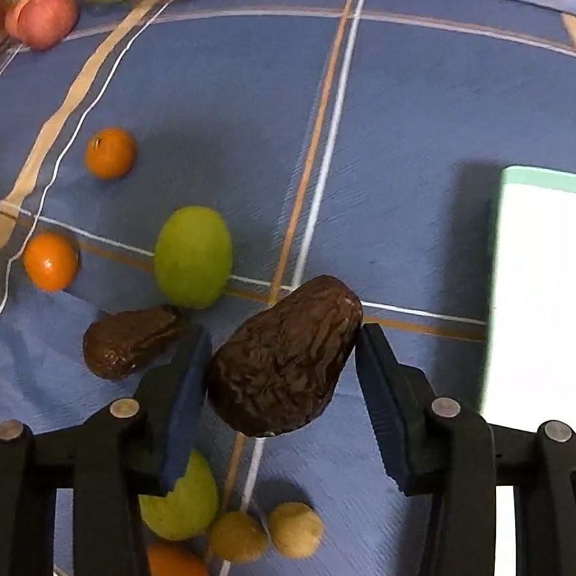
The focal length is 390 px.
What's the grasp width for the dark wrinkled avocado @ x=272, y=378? 3.2 centimeters
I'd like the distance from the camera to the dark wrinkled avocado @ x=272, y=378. 9.5 centimeters
